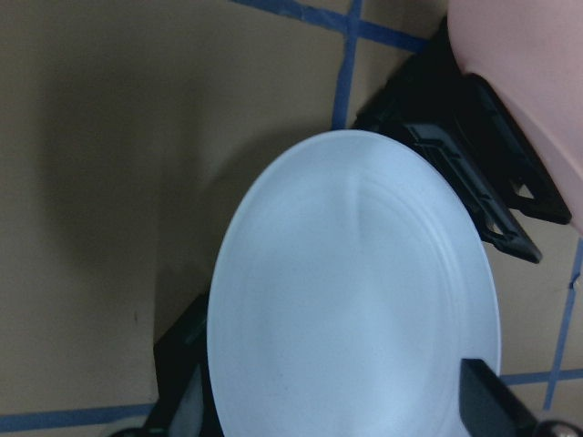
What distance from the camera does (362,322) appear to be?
256mm

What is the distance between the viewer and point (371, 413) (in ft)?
0.848

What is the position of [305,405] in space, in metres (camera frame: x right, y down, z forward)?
(0.007, 0.105, 0.240)

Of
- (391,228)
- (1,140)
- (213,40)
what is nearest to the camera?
(1,140)

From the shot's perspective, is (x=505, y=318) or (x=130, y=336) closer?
(x=130, y=336)

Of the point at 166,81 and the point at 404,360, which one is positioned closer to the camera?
the point at 166,81

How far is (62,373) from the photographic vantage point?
0.221 m

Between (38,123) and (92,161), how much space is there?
2.9 centimetres

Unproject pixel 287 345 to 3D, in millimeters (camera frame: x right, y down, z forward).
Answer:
(-4, 70, 236)

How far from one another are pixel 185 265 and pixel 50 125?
0.097 meters

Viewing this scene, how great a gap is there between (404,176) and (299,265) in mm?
77

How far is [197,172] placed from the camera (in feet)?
0.759

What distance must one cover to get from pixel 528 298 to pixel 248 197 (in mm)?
270

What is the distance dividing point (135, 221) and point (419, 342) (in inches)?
7.38

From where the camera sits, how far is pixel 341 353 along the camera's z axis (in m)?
0.251

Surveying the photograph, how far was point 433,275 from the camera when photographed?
267 millimetres

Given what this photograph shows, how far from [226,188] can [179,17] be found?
0.298 feet

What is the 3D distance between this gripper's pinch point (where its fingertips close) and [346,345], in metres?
0.096

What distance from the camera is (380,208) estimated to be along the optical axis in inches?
9.74

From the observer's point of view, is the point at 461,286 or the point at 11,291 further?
the point at 461,286

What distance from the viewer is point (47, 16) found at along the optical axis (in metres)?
0.196

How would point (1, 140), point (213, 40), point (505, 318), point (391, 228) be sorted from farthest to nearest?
point (505, 318)
point (391, 228)
point (213, 40)
point (1, 140)

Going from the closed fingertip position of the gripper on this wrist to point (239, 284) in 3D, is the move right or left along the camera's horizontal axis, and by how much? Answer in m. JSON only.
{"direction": "left", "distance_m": 0.041}

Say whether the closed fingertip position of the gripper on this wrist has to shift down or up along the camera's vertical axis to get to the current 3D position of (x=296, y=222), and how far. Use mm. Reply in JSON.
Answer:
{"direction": "up", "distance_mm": 56}

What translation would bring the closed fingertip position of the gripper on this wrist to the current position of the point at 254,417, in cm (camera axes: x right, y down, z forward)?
(-3.2, 4.3, 5.5)

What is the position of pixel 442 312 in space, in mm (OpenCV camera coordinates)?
(95, 59, 270)

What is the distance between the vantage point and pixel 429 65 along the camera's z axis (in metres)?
0.251
